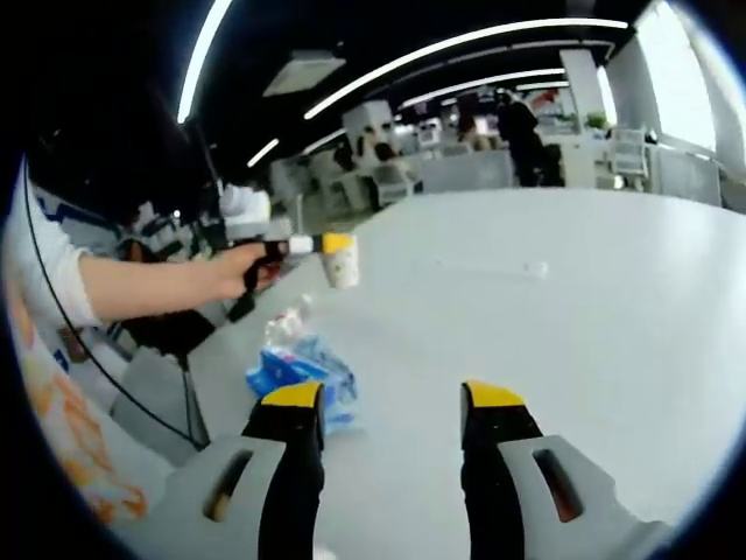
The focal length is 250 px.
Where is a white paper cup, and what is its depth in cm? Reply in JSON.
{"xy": [340, 265], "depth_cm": 37.9}
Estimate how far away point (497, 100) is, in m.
2.371
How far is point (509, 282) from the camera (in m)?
0.405
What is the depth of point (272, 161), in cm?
402.2
